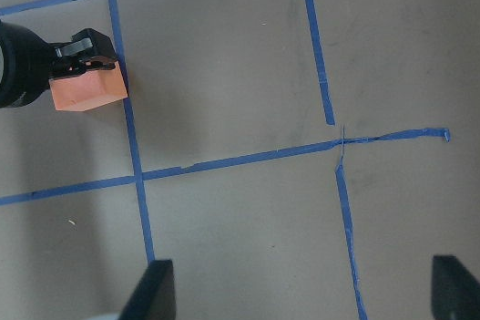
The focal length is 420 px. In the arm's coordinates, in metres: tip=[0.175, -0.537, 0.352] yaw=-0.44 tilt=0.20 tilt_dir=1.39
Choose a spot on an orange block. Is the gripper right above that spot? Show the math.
Orange block: pixel (91, 90)
Going straight down, the gripper lands at: (298, 190)
Offset right in the image ≈ -0.220 m
Offset up in the image ≈ 0.117 m
Image right, in the arm's axes = (cos(yaw), sin(yaw)) = (cos(-0.44), sin(-0.44)) = (0.905, -0.426)
Image up, in the arm's axes = (-sin(yaw), cos(yaw)) = (0.426, 0.905)
Move = offset right × image right + offset up × image up = -0.220 × (0.905, -0.426) + 0.117 × (0.426, 0.905) = (-0.149, 0.200) m
Goal = tip + move = (0.175, -0.537) + (-0.149, 0.200) = (0.026, -0.337) m
Distance to move = √((-0.149)² + 0.200²) = 0.249 m
Lined up (within 0.02 m)? 0.249 ≥ 0.02, so no
